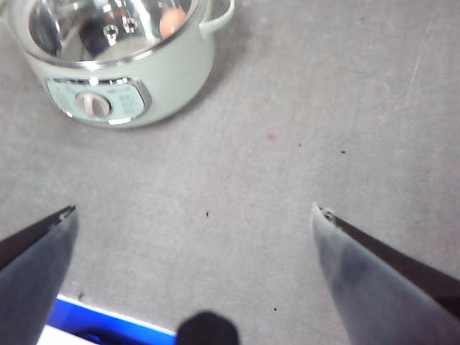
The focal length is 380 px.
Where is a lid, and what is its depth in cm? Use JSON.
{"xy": [103, 3], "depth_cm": 52.2}
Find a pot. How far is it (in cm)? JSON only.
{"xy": [112, 24], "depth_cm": 55.2}
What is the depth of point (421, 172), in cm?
44.3
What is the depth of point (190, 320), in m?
0.385
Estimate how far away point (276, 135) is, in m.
0.488
